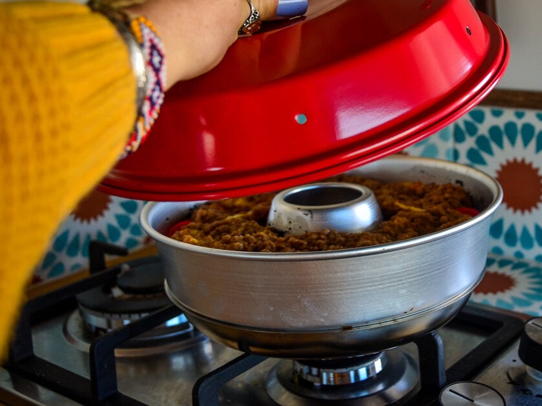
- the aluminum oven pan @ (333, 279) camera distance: 69.5 cm
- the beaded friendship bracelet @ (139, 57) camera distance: 56.8 cm
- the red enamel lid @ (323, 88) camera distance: 65.9 cm
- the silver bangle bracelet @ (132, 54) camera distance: 56.4 cm
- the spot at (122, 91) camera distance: 54.7 cm
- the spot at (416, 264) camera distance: 70.8 cm
